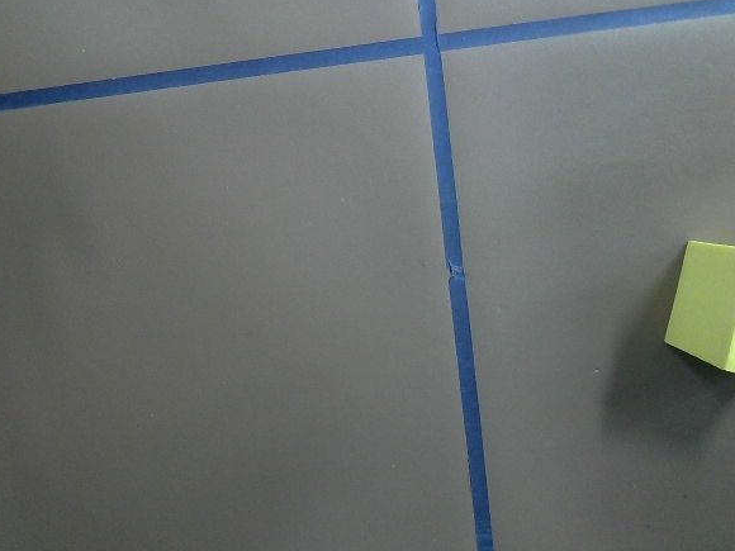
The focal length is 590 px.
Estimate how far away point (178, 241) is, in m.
0.358
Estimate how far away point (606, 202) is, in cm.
34.7
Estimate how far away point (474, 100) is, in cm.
34.5
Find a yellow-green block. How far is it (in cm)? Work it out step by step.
Position in the image: (703, 304)
Opposite edges: (699, 241), (699, 359)
Apparent size = 359 - 241 = 118 px
Actual size ≈ 6.8 cm
Depth = focal length * actual size / apparent size = 590 * 6.8 / 118 = 34.0 cm
